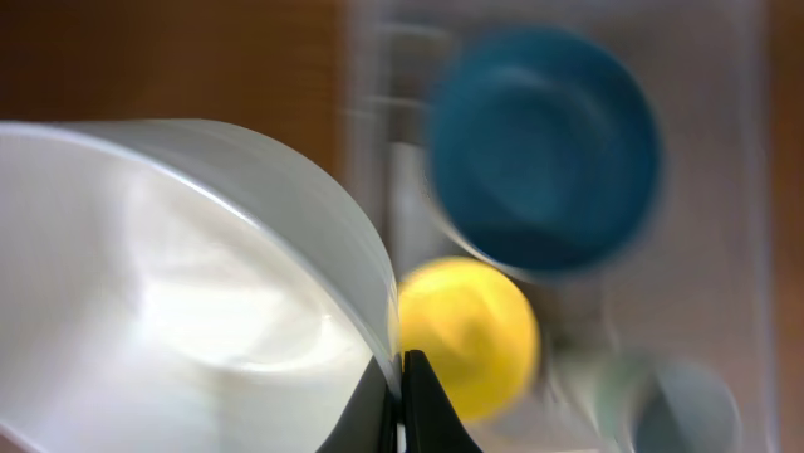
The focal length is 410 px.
**Question:** Tell me if the round blue bowl seen at (545,144) is wider than 10 cm. Reply YES or NO.
**Answer:** YES.

**Question:** I'd like the distance from the camera to the round blue bowl seen at (545,144). Reply in plain English.
**Answer:** Maybe 36.2 cm.

